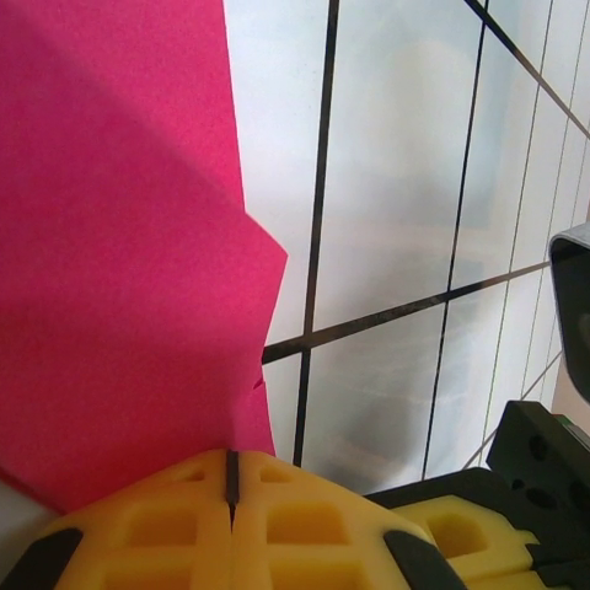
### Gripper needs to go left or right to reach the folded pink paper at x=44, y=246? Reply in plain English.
Pretty sure it's left.

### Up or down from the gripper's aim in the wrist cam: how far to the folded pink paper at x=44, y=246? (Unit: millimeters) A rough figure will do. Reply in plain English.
The folded pink paper at x=44, y=246 is 52 mm up.

